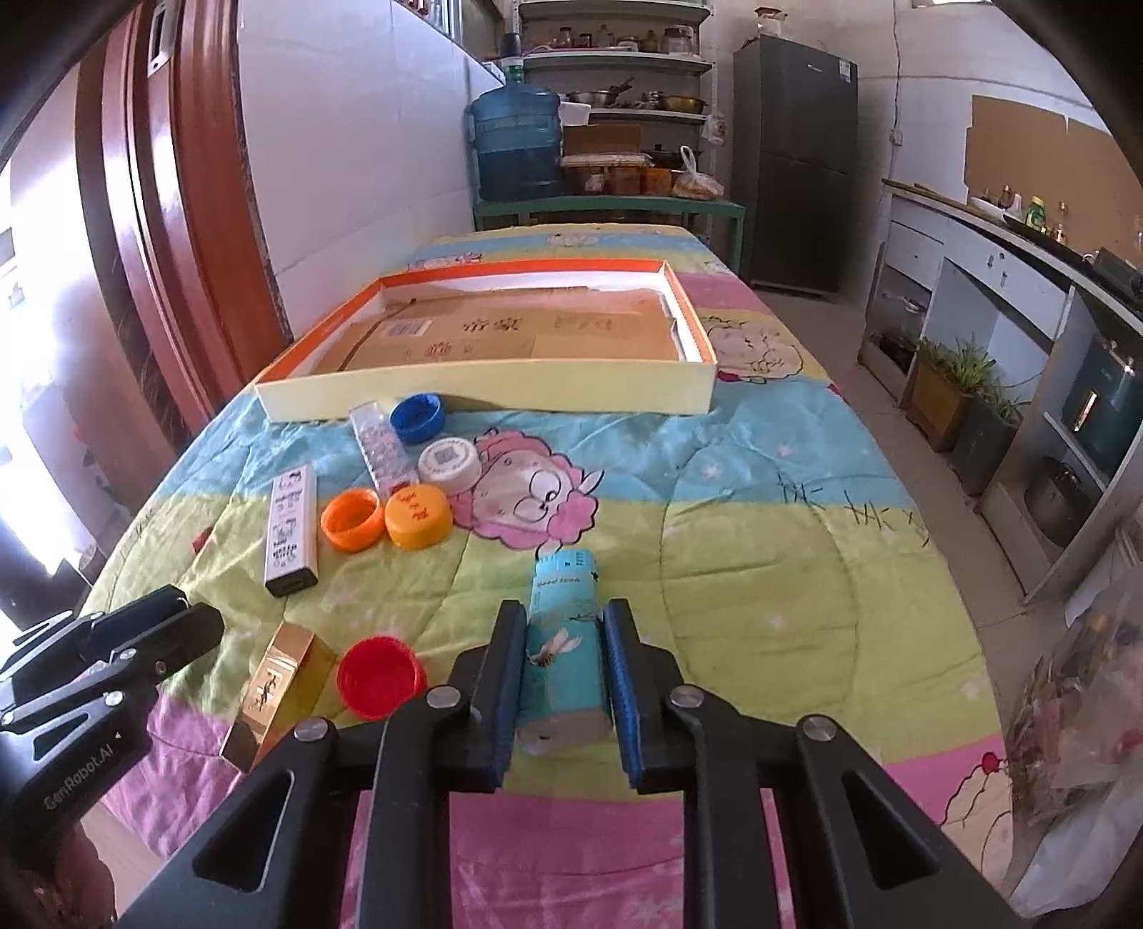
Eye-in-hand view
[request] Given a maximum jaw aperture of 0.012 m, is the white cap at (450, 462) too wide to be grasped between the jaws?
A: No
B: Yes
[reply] B
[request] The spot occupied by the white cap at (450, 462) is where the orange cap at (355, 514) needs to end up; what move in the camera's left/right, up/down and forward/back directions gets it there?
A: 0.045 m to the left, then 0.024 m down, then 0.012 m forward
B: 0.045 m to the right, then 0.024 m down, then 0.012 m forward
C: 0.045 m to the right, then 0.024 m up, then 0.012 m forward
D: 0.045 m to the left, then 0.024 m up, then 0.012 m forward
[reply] C
